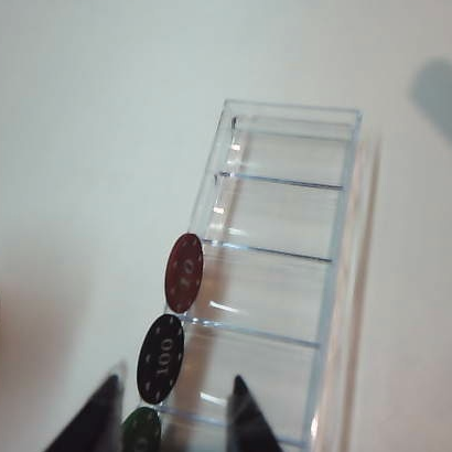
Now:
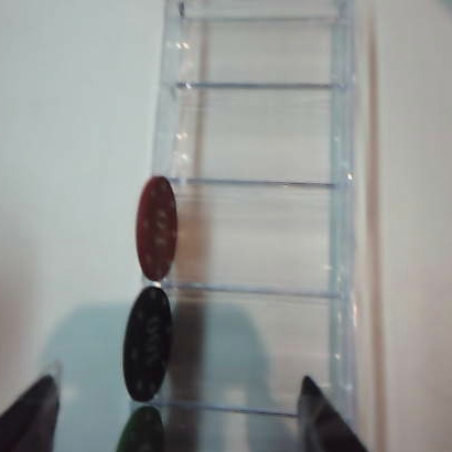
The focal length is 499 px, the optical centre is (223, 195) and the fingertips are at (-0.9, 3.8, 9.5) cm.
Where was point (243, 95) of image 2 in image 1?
[270, 187]
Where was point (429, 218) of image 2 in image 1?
[405, 299]
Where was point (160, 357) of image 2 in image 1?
[169, 375]
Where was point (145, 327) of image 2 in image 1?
[160, 344]
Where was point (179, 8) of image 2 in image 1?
[231, 121]
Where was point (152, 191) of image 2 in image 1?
[185, 243]
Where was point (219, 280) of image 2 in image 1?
[228, 323]
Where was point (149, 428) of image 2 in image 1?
[149, 426]
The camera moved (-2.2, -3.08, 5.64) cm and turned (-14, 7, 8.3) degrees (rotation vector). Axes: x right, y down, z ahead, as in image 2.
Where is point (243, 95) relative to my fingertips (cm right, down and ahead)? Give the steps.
Match in image 1: (270, 187)
Lens distortion: small
Corrected for the turn = (270, 187) rotated by (14, -7, -8.3) degrees = (199, 60)
Parallax in x = 199 − 243 = -44 px
Pixels from centre = 199 − 223 = -24 px
Depth = (focal length × move right − pixels from centre × move ahead) / parallax = (499 × (-2.2) − (-24) × 5.64) / (-44) = (-1097.8 − (-135.36)) / (-44) = -962.44 / (-44) = 21.9 cm
Right of the camera = (x − centre x) × depth / focal length = (243 − 223) × 21.9 / 499 = 0.9 cm
Down from the camera = (y − centre y) × depth / focal length = (95 − 195) × 21.9 / 499 = -4.4 cm
Offset = (right, down, depth) − fingertips = (0.9, -4.4, 21.9) − (-0.9, 3.8, 9.5) = (1.8, -8.2, 12.4) cm
If I closed now, would that point be between the fingertips? no
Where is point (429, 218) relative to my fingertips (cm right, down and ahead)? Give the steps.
Match in image 1: (405, 299)
Lens distortion: small
Corrected for the turn = (405, 299) rotated by (14, -7, -8.3) degrees = (340, 153)
Parallax in x = 340 − 429 = -89 px
Pixels from centre = 340 − 223 = 117 px
Depth = (focal length × move right − pixels from centre × move ahead) / parallax = (499 × (-2.2) − 117 × 5.64) / (-89) = (-1097.8 − 659.88) / (-89) = -1757.68 / (-89) = 19.7 cm
Right of the camera = (x − centre x) × depth / focal length = (429 − 223) × 19.7 / 499 = 8.1 cm
Down from the camera = (y − centre y) × depth / focal length = (218 − 195) × 19.7 / 499 = 0.9 cm
Offset = (right, down, depth) − fingertips = (8.1, 0.9, 19.7) − (-0.9, 3.8, 9.5) = (9.0, -2.9, 10.2) cm
If I closed now, would that point be between the fingertips? no
